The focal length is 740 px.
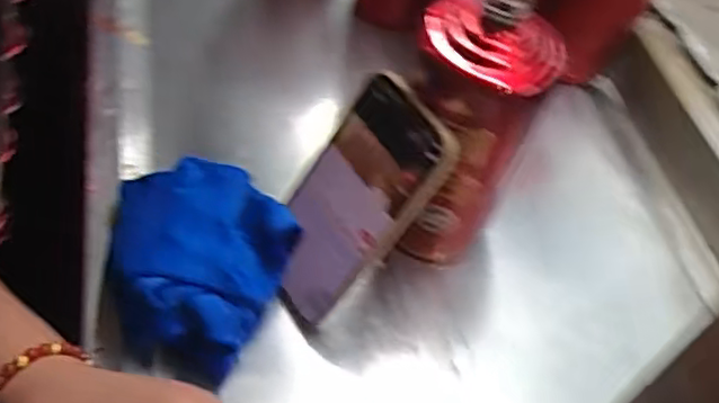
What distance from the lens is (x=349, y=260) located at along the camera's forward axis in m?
0.446

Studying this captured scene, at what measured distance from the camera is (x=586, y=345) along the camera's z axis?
19.56 inches

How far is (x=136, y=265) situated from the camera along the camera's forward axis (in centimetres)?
41.8

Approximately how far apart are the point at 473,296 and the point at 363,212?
0.427 feet

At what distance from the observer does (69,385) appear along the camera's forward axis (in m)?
0.310

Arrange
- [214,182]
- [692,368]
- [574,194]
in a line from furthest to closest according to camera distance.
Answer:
[574,194] → [214,182] → [692,368]

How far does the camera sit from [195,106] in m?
0.742

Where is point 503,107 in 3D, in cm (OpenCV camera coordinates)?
(7.8, -5.1, 40.5)

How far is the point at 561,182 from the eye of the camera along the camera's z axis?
58.8 centimetres

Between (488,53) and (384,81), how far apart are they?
2.40 inches

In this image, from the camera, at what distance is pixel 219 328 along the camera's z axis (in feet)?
1.377

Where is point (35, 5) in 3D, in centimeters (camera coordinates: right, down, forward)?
(-38.7, -23.5, 88.8)

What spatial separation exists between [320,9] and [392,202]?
1.052 ft

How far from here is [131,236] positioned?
0.450 metres

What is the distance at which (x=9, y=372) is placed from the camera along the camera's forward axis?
1.039 ft

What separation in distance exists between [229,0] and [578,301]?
16.93 inches

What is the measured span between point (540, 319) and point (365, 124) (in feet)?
0.620

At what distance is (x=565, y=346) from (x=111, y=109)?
363 mm

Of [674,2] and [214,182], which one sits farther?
[674,2]

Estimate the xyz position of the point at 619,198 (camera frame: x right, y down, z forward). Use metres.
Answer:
(0.200, -0.002, 0.572)

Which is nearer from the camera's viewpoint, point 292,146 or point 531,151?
point 531,151

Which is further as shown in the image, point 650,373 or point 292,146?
point 292,146

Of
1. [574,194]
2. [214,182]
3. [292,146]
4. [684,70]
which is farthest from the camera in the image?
[292,146]
